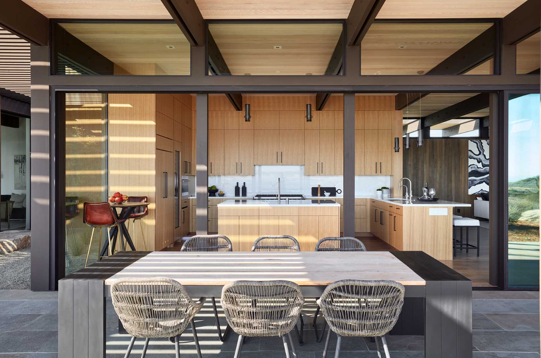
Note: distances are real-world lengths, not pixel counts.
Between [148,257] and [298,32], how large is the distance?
310cm

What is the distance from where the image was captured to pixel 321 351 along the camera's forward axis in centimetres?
252

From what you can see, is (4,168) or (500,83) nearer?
(500,83)

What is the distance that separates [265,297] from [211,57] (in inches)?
124

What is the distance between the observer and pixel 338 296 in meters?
2.15

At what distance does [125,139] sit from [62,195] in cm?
164

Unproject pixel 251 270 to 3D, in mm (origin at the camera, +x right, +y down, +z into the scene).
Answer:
(-135, 642, 2271)

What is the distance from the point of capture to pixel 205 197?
403cm

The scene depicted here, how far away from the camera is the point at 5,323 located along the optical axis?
3.02 metres

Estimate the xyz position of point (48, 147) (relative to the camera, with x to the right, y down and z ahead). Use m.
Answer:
(-2.66, -0.38, 3.88)

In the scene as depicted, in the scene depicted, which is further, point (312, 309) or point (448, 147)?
point (448, 147)

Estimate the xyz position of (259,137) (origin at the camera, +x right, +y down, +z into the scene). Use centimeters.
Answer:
(-25, -97, 760)

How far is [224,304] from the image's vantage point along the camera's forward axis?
1959mm

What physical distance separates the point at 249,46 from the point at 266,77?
1.89 feet

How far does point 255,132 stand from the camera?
7594mm

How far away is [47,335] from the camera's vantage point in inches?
110

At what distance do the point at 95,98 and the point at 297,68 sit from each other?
9.65 ft

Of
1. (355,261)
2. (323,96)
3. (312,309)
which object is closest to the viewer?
(355,261)

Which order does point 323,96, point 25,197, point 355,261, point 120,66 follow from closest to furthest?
1. point 355,261
2. point 120,66
3. point 323,96
4. point 25,197

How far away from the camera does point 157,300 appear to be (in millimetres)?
2057

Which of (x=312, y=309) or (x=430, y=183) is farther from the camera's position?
(x=430, y=183)

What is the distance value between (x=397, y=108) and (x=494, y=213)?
404 centimetres

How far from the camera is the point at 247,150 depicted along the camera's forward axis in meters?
7.62
